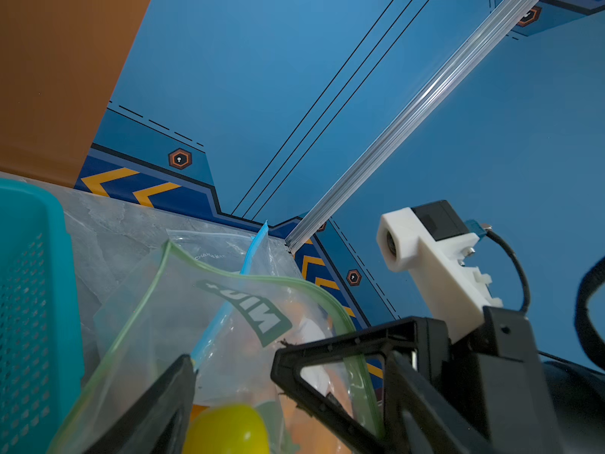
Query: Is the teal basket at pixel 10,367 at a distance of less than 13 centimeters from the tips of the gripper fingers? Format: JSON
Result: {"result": false}
